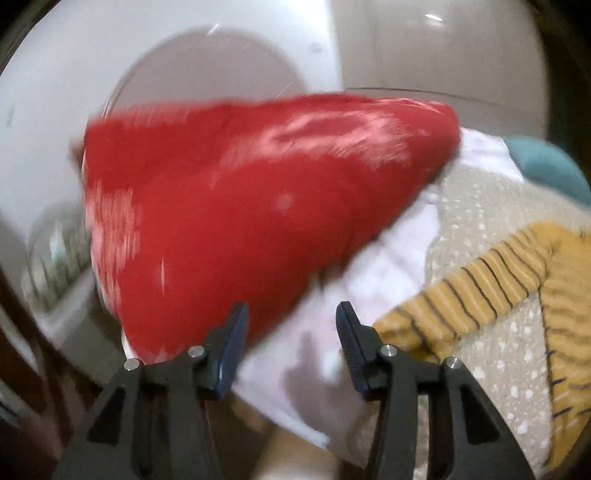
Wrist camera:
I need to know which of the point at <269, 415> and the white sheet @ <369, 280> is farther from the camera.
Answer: white sheet @ <369, 280>
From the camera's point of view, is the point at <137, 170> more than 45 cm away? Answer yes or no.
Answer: No.
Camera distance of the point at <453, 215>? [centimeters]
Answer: 33.7
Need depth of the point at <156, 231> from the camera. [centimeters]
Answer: 18.8
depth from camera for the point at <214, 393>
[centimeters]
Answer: 6.1
